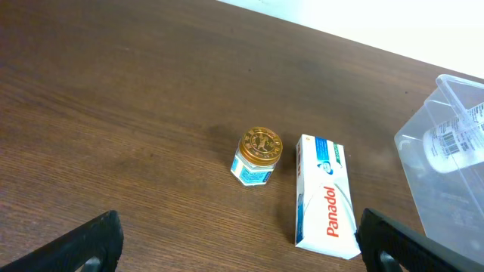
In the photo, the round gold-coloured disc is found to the right of the gripper.
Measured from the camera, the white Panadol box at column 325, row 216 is 8.5 inches away.
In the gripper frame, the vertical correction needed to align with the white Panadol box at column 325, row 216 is 3.4 inches down.
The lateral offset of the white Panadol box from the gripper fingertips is 2.9 inches right.
